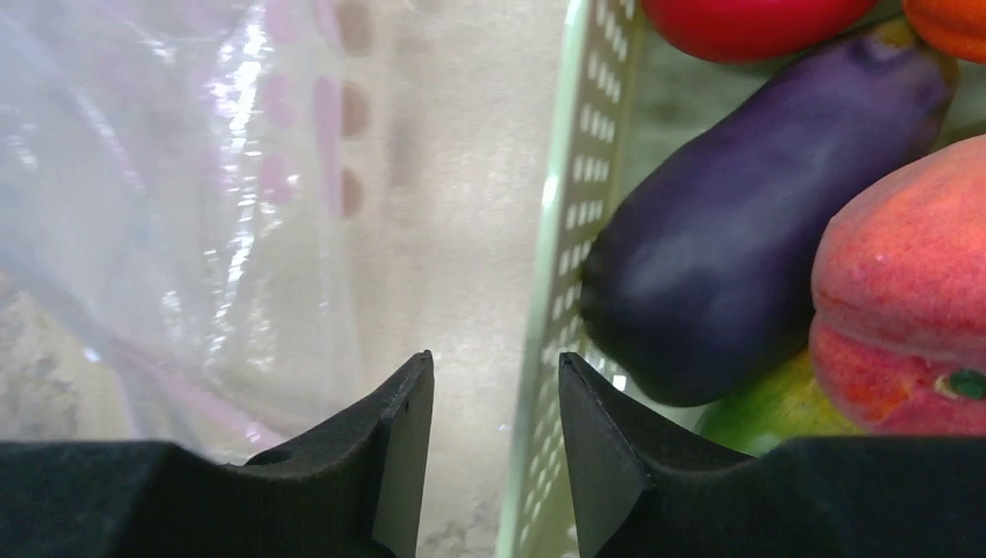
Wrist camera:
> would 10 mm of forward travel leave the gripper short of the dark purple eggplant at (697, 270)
yes
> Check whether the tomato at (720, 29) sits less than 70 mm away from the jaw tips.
no
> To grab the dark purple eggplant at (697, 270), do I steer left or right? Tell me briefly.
Right, no doubt.
